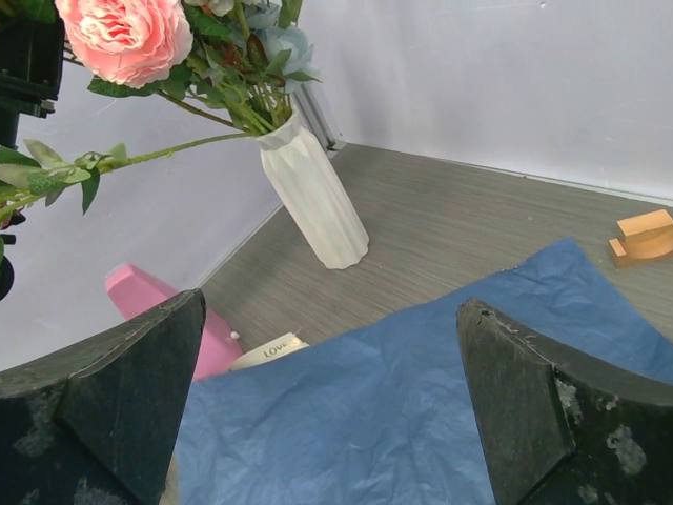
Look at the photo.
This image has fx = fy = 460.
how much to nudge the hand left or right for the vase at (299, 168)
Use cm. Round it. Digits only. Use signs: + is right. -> -4
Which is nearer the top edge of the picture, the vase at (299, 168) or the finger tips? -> the vase at (299, 168)
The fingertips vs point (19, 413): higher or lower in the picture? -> higher
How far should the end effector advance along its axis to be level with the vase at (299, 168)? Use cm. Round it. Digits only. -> 35
